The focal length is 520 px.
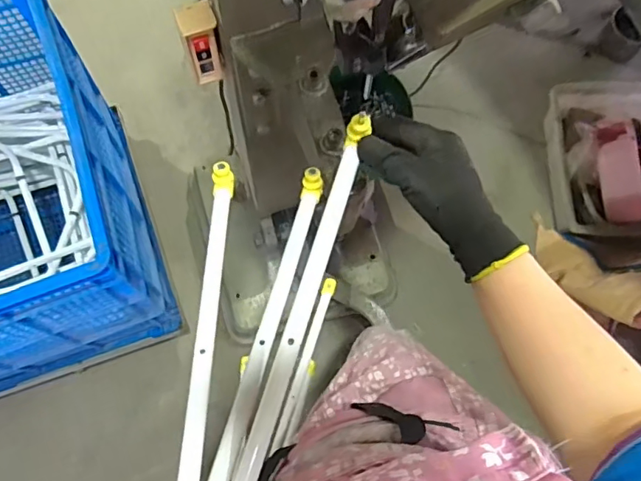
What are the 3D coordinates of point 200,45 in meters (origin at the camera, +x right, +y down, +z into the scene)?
(-0.161, -0.257, 0.712)

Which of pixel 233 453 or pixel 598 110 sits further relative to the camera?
pixel 598 110

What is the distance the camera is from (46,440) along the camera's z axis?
1.29 meters

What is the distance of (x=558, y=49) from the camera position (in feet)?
6.00

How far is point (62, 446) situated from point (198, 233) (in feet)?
2.21

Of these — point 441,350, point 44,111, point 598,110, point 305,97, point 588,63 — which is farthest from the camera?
point 588,63

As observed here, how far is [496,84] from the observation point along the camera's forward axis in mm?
1905

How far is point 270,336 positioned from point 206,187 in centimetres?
109.1

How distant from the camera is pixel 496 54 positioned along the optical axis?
6.091ft

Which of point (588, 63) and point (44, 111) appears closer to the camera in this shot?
point (44, 111)

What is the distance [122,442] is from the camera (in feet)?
4.29

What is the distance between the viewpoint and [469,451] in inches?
10.10

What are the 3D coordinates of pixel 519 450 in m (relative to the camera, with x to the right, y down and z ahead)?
(0.100, 0.106, 0.256)

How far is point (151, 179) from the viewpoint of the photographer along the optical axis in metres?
1.60

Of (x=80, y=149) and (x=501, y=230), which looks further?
(x=80, y=149)

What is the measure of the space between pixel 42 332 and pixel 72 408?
0.39 meters

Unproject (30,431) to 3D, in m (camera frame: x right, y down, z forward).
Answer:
(-0.754, 0.496, 1.287)

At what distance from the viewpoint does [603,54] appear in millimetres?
1802

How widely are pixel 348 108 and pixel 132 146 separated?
1.09 meters

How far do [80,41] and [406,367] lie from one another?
1.58 meters

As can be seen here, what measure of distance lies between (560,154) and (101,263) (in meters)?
1.40

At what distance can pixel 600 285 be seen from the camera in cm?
132.3

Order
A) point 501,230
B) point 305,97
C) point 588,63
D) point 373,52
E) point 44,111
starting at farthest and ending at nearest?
point 588,63 > point 44,111 > point 305,97 > point 501,230 > point 373,52
